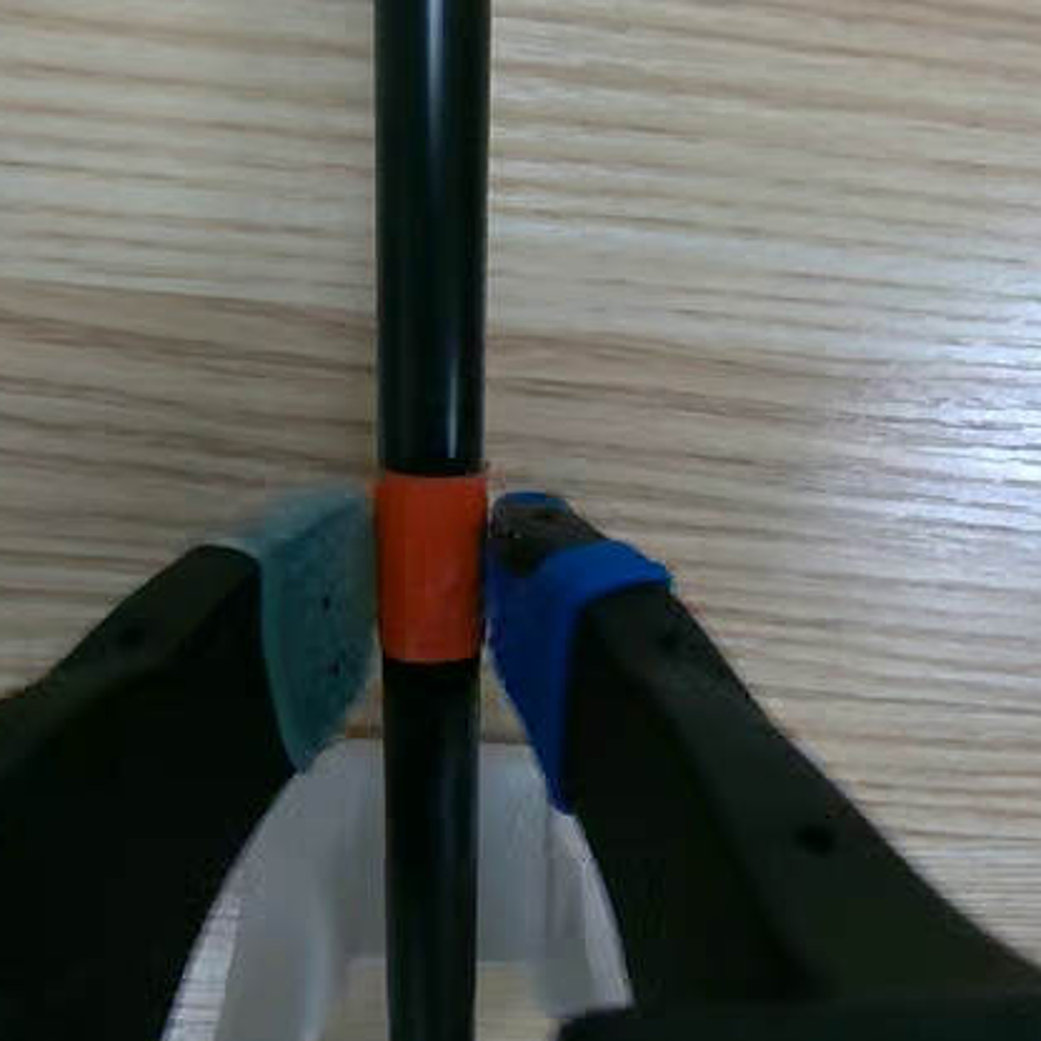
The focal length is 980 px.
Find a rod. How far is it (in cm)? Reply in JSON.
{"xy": [431, 198], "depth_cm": 10.4}
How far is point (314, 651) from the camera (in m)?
0.106
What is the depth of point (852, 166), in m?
0.128
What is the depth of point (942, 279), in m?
0.135
